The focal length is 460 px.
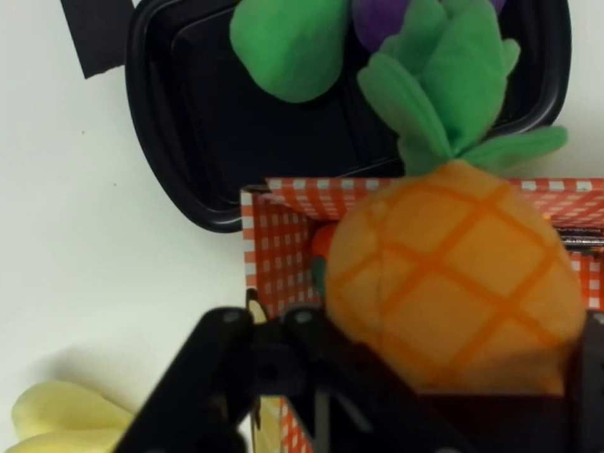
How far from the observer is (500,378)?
102 millimetres

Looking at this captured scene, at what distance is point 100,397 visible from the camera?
1.083 feet

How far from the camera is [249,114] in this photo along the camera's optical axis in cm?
31.0

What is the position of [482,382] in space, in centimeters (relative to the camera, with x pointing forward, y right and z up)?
(10.2, 4.1, -3.5)

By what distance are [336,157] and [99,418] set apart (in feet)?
0.77

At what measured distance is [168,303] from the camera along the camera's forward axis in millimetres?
333

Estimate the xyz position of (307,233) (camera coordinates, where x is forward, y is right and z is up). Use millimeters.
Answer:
(257, 3, -4)

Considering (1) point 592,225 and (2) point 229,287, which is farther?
(2) point 229,287

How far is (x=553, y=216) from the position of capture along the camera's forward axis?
0.23 metres

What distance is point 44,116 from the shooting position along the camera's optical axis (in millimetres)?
341

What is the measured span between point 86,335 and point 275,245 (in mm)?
200

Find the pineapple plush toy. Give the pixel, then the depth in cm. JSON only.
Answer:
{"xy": [455, 270], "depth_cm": 10.9}

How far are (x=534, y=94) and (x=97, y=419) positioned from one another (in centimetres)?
34.3

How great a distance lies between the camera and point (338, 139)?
29.9 centimetres

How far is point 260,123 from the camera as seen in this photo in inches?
12.16

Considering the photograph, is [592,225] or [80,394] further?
[80,394]

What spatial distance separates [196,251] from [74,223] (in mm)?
94
